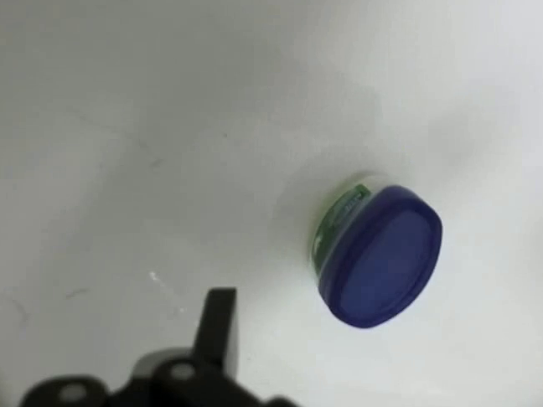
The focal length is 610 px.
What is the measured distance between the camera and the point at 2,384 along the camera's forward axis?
0.605 feet

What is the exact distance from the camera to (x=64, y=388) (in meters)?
0.106

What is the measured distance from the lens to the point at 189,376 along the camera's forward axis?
11.2 cm

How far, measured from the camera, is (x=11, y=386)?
186 millimetres

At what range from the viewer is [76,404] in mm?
102
